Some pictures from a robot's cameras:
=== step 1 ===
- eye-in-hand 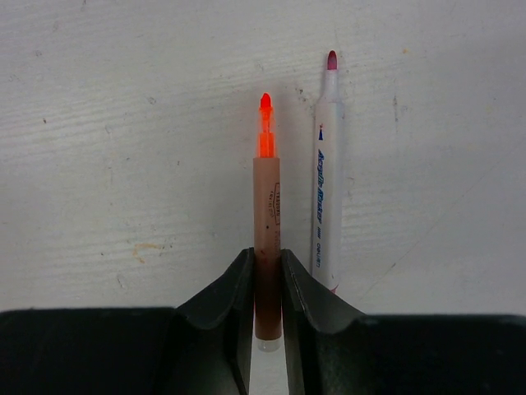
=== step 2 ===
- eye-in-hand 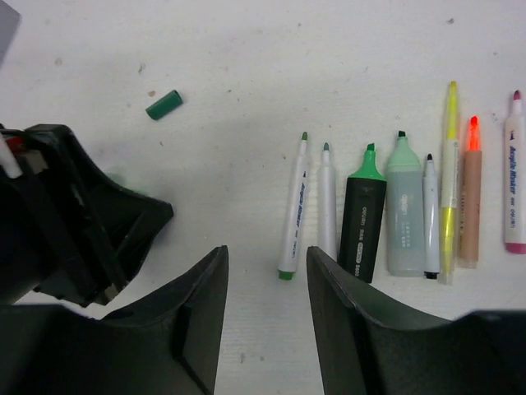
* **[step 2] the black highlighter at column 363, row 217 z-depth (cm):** 22.5
